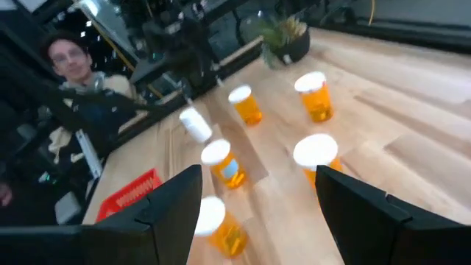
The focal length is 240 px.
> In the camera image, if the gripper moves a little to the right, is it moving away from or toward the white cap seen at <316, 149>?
toward
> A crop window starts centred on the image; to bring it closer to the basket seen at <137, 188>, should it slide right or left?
left
